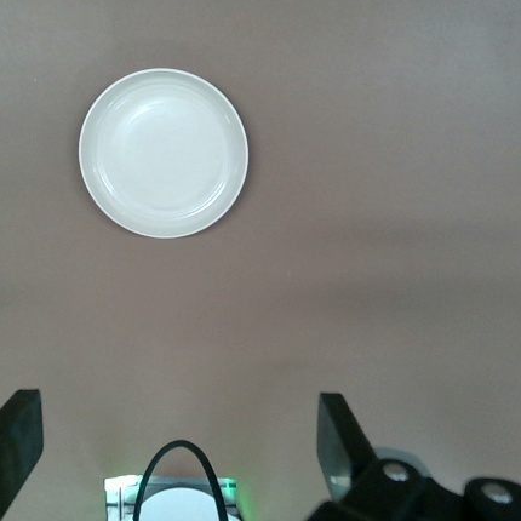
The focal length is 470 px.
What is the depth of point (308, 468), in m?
0.696
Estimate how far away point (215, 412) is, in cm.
66.9
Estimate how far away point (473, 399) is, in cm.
66.9
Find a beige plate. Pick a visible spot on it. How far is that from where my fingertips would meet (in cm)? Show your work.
Where the fingertips would meet: at (184, 402), depth ≈ 16.4 cm
Beige plate: at (165, 153), depth ≈ 57.2 cm
Forward = object depth - fingertip depth = 57.2 - 16.4 = 40.8 cm
Right of the fingertips ≈ -5.0 cm
Down from the fingertips ≈ -15.6 cm
Distance = √(forward² + right² + down²) = √(40.8² + (-5.0)² + (-15.6)²) = 44.0 cm
